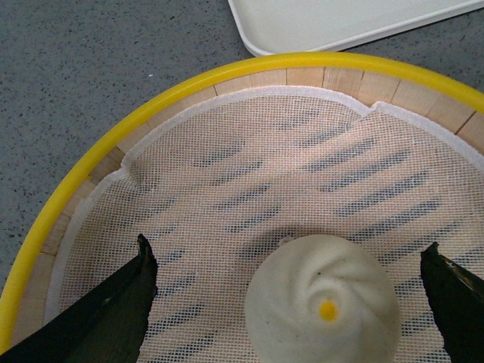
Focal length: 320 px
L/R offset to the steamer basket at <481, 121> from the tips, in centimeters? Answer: right: 8.3
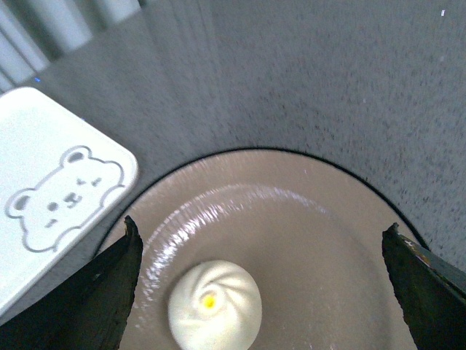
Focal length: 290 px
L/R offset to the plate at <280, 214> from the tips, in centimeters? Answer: right: 2.9
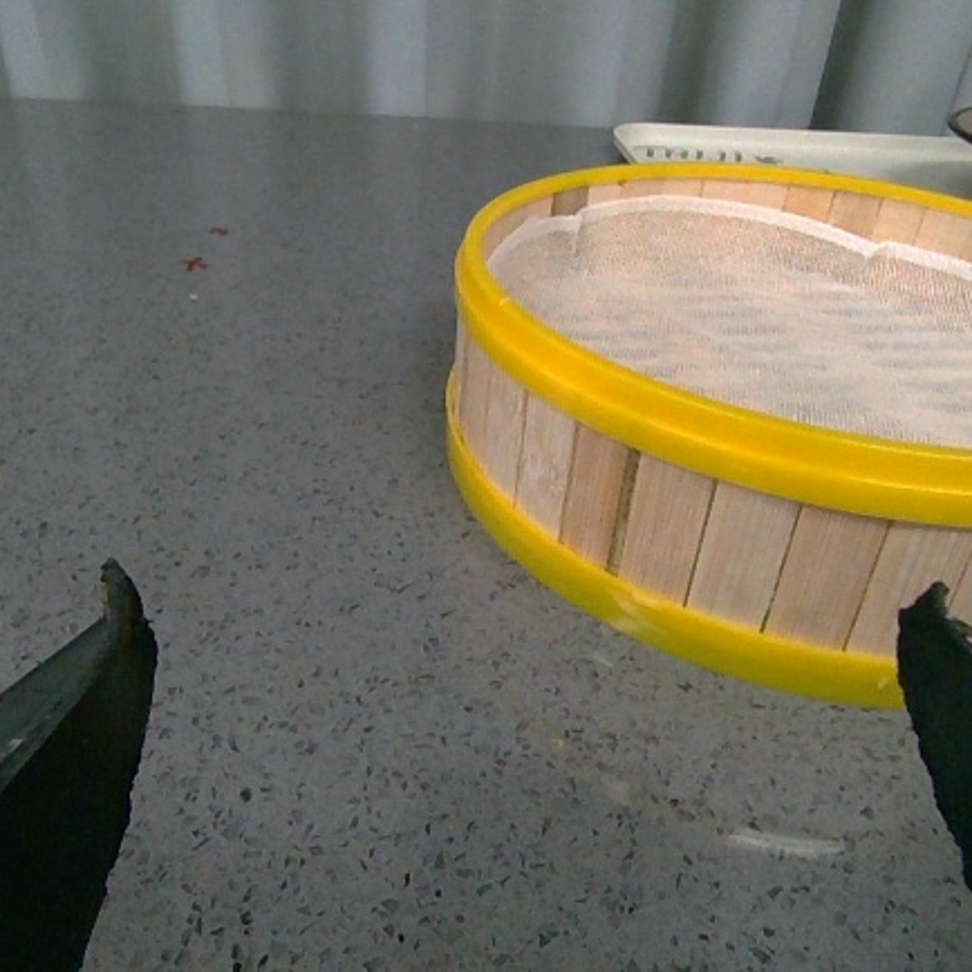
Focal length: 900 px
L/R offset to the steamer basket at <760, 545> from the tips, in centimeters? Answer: right: 6.1
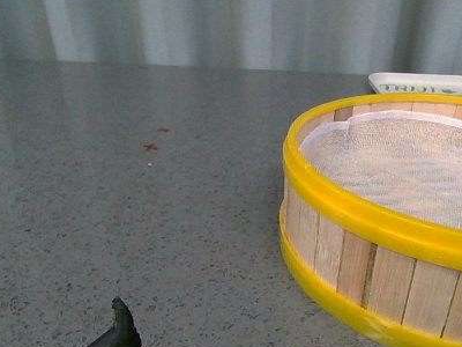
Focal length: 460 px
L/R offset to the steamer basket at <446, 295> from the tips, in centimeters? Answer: right: 5.8
